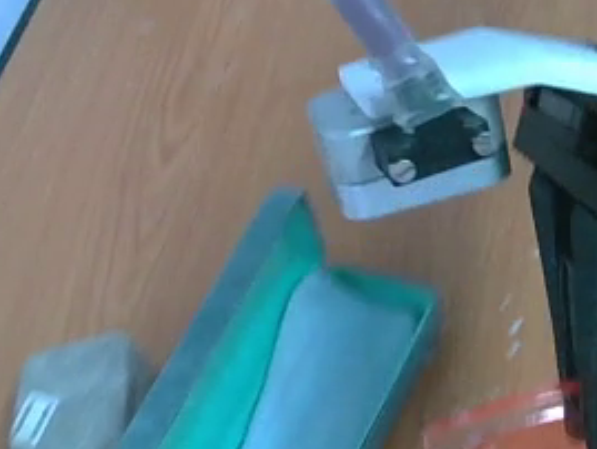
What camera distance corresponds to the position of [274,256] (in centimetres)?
40.6

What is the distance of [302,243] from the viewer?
0.43m

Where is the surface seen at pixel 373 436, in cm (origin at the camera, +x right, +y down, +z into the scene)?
(3.4, 9.6, 40.2)

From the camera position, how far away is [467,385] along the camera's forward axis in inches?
16.53

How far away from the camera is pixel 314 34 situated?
0.60 metres

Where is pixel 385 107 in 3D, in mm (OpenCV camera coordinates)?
(18, -25, 189)

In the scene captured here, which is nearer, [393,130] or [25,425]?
[393,130]

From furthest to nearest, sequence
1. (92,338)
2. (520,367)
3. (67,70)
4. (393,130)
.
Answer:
(67,70) > (92,338) > (520,367) > (393,130)

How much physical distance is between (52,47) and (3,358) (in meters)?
0.30

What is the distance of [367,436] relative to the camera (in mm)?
400

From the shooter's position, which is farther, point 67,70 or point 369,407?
point 67,70

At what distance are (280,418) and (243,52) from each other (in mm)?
292

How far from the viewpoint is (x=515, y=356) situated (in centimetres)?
42.1

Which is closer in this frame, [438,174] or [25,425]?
[438,174]

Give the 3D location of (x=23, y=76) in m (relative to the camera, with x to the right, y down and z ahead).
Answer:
(-0.226, -0.121, 0.693)

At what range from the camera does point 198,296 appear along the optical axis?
500 millimetres

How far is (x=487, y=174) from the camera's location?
19.7 cm

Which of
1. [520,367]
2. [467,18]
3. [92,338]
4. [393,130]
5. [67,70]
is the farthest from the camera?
[67,70]

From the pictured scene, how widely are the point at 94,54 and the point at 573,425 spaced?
0.53 meters

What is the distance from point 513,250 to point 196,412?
185mm

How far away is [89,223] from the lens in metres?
0.56

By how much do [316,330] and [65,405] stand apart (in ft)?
0.44

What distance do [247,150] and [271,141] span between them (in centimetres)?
1.7
